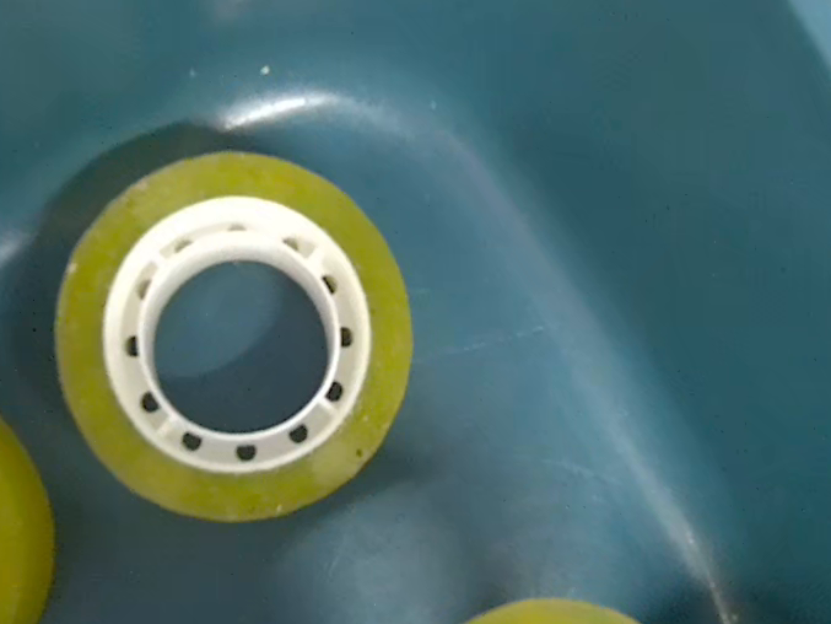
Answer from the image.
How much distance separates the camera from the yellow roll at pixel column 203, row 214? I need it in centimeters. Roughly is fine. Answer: 11
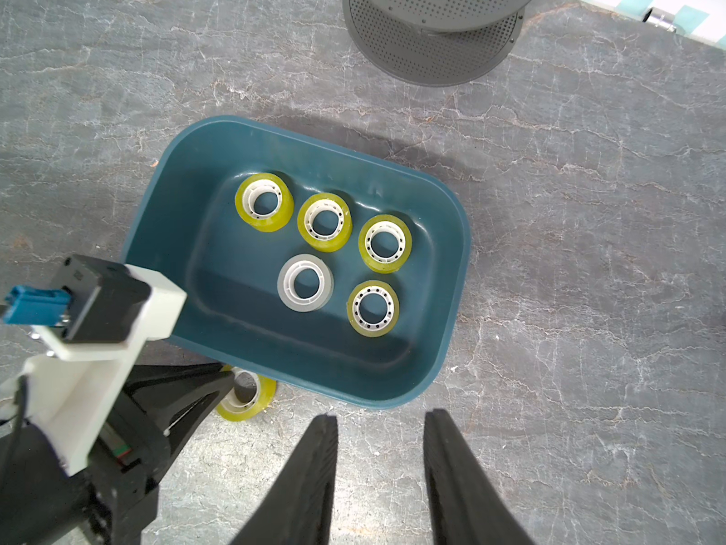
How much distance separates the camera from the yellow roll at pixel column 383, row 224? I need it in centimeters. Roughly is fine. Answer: 28
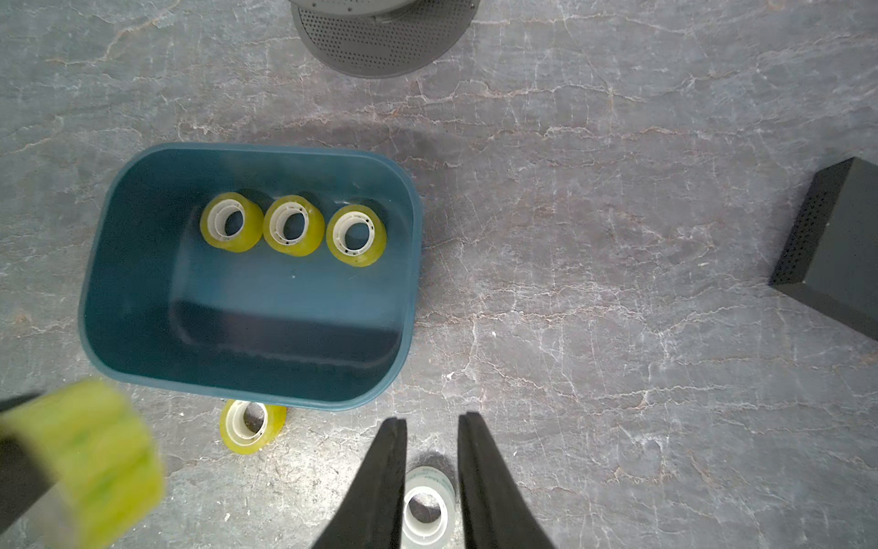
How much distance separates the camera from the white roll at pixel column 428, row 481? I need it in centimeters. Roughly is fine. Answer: 23
